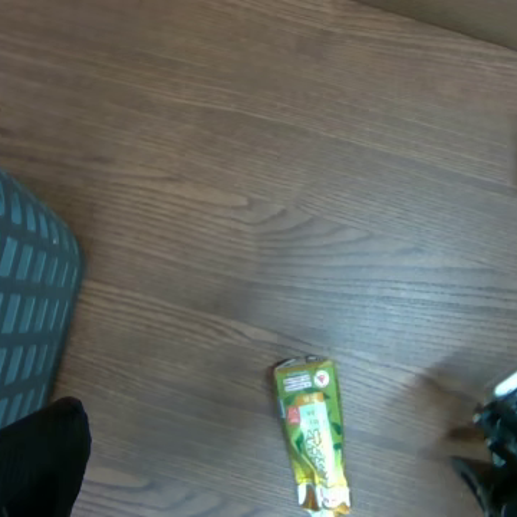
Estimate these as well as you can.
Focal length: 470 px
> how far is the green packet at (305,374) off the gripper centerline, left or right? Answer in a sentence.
The lateral shift required before the jaws line up with the green packet is 1.9 cm to the left.
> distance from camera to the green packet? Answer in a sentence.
The camera sees the green packet at a depth of 41.7 cm.
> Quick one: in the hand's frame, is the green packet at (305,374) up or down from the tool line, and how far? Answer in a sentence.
In the end effector's frame, the vertical correction needed to align with the green packet at (305,374) is 20.2 cm down.
